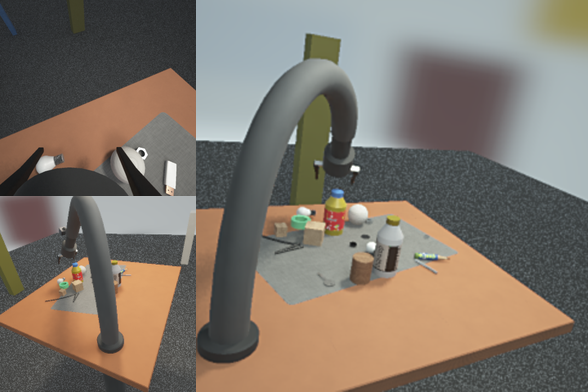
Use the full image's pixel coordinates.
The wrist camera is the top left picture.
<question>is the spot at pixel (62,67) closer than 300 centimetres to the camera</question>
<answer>Yes</answer>
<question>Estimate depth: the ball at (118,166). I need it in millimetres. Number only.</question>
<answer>185</answer>
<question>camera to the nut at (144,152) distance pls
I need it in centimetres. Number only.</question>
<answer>23.7</answer>
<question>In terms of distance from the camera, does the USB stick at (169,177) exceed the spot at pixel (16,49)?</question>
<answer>No</answer>
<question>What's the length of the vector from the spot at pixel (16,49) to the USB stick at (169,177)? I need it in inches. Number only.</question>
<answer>88.1</answer>
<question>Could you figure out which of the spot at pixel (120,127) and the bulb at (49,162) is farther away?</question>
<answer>spot at pixel (120,127)</answer>
